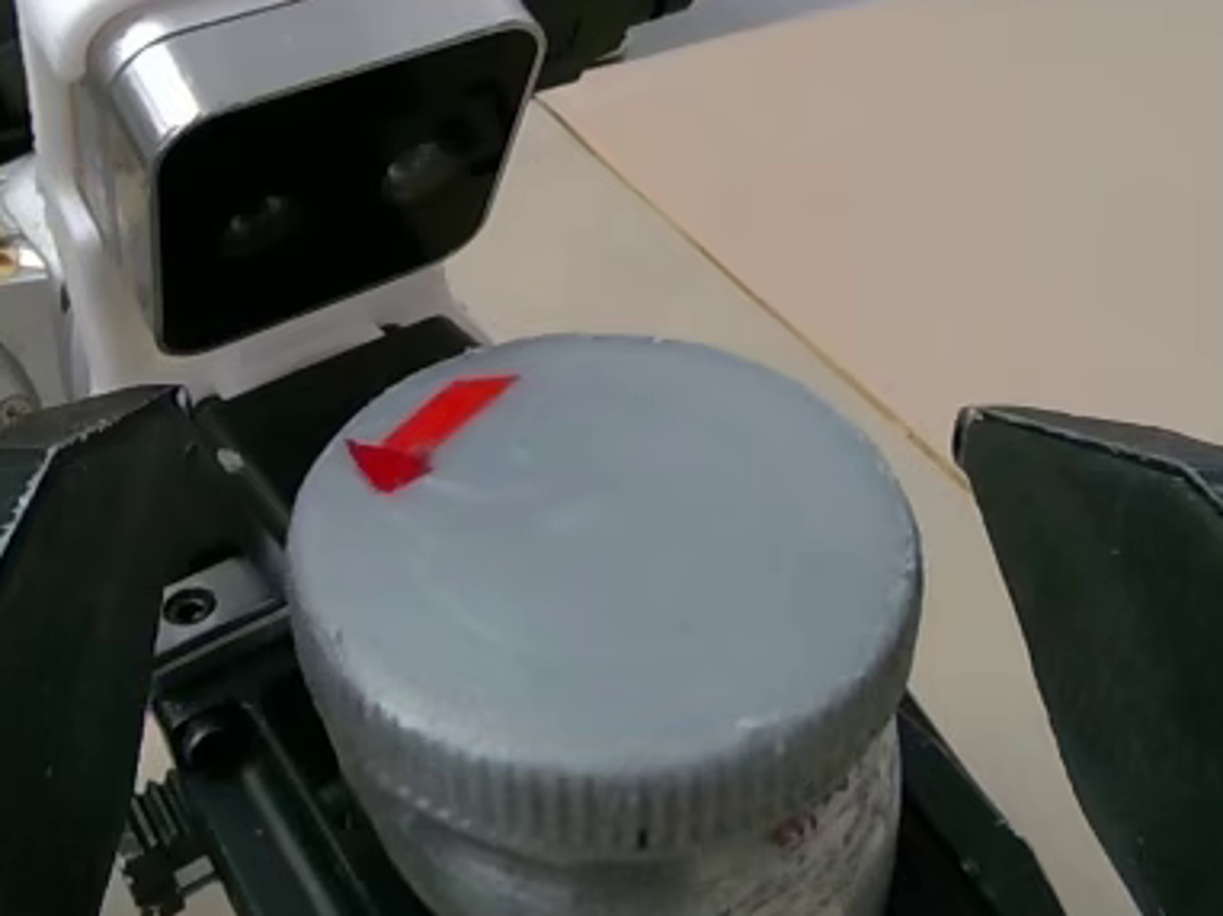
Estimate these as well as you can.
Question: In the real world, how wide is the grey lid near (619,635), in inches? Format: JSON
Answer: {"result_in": 1.7}

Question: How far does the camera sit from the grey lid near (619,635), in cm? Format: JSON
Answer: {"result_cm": 8.0}

